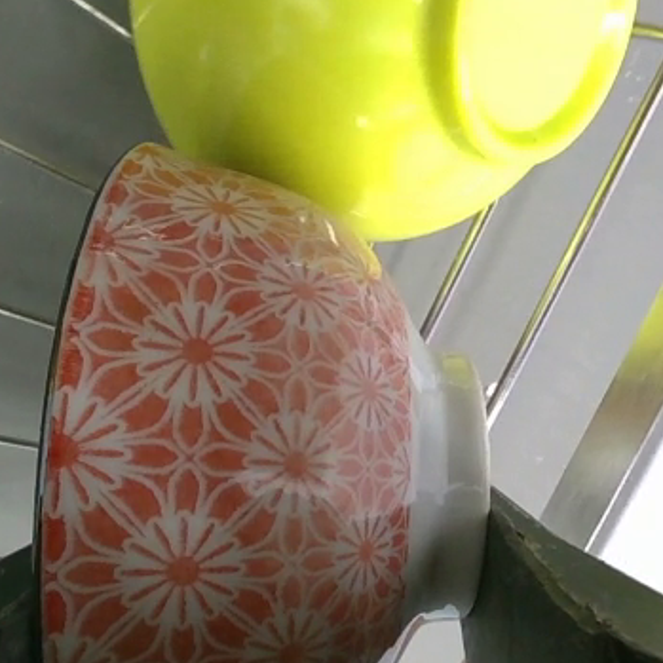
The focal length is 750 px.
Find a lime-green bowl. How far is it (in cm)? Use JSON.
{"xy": [386, 69], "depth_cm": 12.6}
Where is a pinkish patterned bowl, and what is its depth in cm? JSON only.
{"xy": [265, 483], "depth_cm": 8.7}
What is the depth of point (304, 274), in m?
0.099
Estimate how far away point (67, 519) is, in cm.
8.0
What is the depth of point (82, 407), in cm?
8.3
